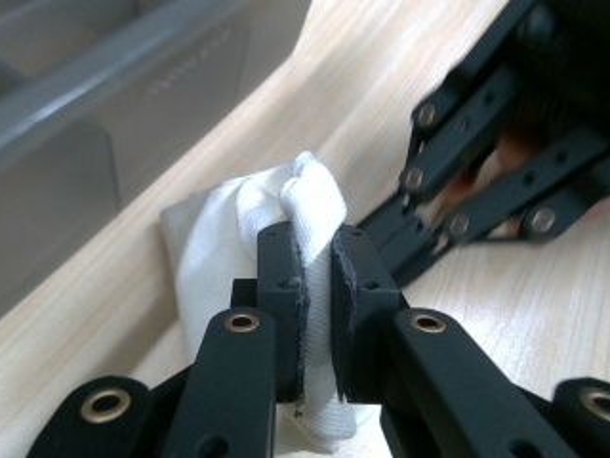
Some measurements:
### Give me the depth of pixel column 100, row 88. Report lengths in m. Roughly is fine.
Maybe 0.09 m.

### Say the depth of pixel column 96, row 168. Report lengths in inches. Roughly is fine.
That's 5 in.

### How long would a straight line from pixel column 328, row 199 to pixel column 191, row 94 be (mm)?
Close to 78 mm.

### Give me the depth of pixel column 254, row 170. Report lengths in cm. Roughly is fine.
19 cm from the camera.

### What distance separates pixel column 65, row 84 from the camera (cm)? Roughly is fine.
The camera is 8 cm from pixel column 65, row 84.

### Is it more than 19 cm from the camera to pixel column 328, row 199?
No.

